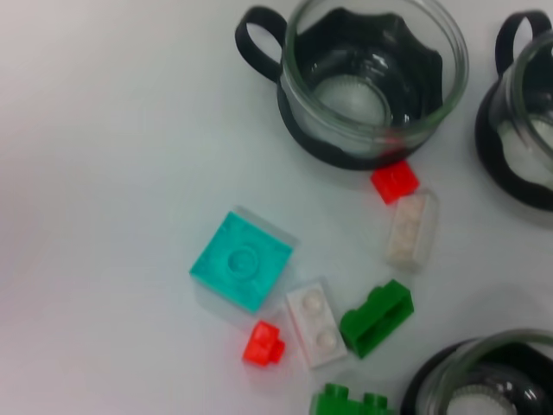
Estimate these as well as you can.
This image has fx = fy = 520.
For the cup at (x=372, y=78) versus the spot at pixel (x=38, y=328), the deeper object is the cup at (x=372, y=78).
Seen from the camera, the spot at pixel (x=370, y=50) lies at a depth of 25.2 cm.
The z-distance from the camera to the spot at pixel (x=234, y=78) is 25.5 cm.
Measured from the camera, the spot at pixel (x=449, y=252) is 23.9 cm away.
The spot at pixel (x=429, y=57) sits 23.8 cm from the camera.
